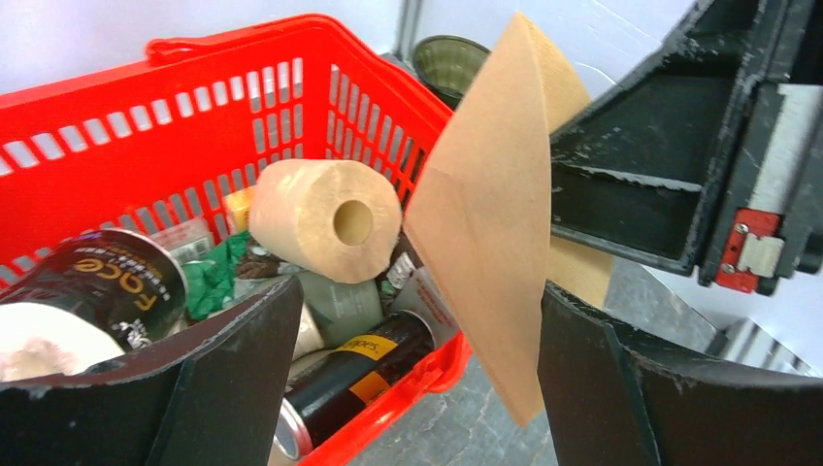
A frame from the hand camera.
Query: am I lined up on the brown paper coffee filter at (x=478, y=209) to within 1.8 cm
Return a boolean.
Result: False
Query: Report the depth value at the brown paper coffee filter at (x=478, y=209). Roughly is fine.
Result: 14 cm.
